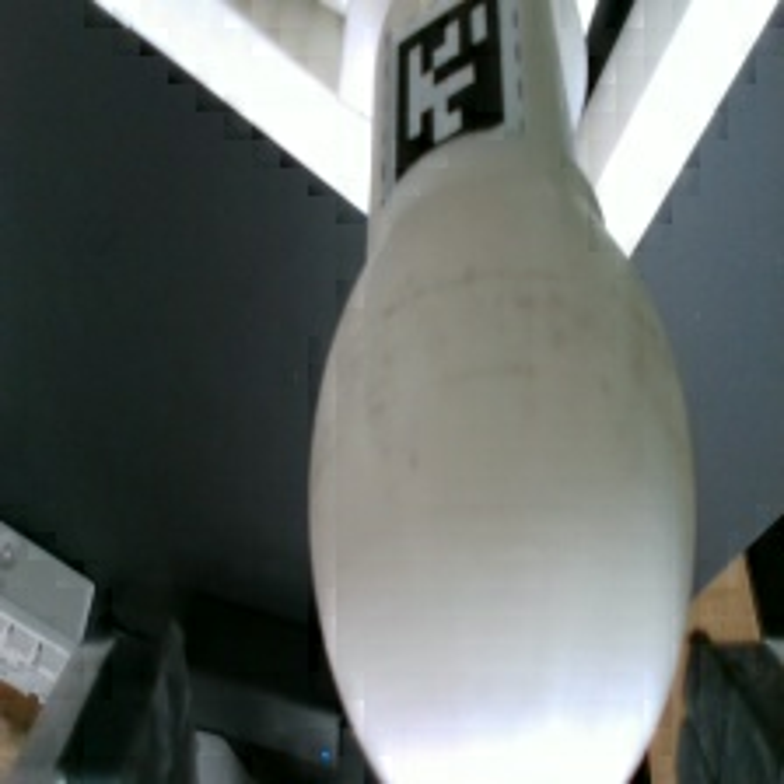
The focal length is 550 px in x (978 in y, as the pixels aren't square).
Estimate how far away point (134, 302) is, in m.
0.280
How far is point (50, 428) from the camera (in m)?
0.333
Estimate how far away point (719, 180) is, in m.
0.212
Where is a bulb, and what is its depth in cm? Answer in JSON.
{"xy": [491, 456], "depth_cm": 6.7}
